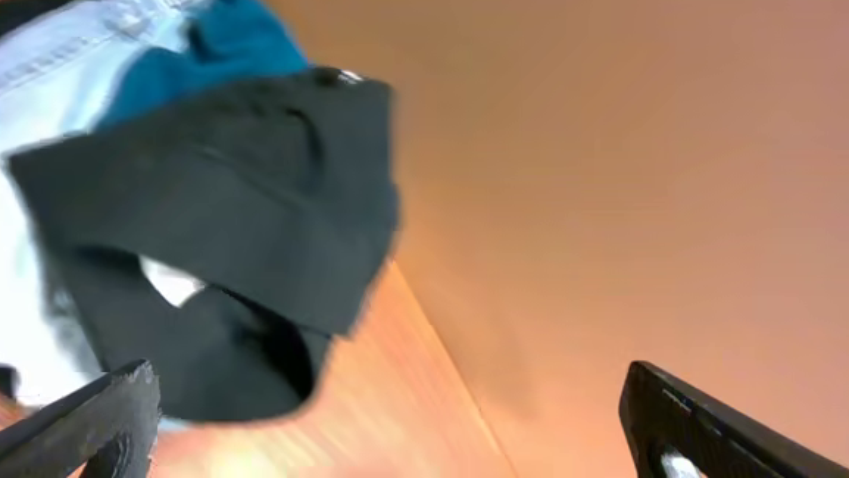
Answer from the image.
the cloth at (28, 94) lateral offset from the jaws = left: 19.9 centimeters
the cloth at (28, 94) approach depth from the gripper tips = 18.8 centimeters
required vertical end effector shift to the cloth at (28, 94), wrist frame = up: 1.7 centimeters
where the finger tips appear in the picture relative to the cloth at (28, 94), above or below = below
